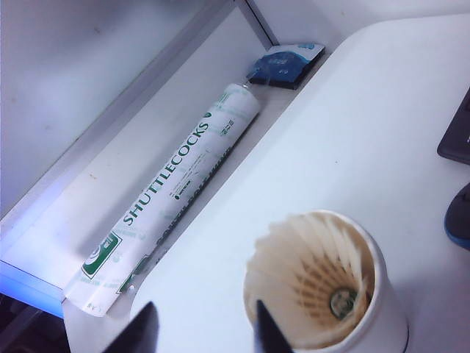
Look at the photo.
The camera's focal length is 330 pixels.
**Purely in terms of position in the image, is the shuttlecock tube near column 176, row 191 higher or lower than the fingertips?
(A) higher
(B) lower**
(A)

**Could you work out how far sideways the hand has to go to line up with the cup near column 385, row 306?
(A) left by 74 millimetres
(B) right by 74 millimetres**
(B)

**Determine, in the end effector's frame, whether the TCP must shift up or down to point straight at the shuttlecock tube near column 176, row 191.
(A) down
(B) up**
(A)

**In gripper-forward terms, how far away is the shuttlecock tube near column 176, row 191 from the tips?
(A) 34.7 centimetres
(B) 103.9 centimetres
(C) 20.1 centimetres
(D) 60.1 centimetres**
(A)

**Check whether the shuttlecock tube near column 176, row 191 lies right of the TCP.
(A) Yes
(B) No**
(B)

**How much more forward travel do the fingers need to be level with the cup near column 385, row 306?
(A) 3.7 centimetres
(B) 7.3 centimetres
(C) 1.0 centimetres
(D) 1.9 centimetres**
(A)

